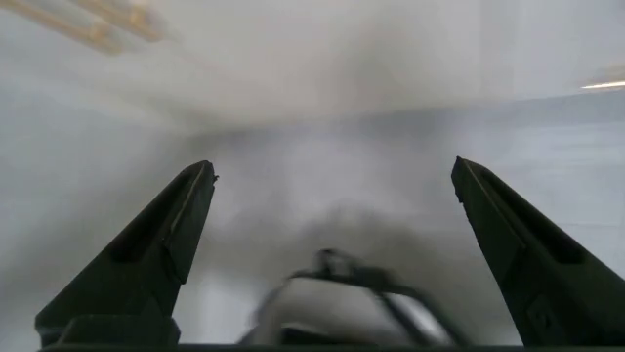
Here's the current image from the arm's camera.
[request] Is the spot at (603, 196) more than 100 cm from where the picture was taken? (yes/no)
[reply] no
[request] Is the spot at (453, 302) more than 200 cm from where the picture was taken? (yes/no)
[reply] no
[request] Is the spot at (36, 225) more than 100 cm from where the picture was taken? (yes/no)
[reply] no
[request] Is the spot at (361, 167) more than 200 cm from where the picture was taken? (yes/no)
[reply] no
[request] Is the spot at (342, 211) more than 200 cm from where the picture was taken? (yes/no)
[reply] no
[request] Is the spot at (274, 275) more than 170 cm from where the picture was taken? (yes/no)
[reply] no
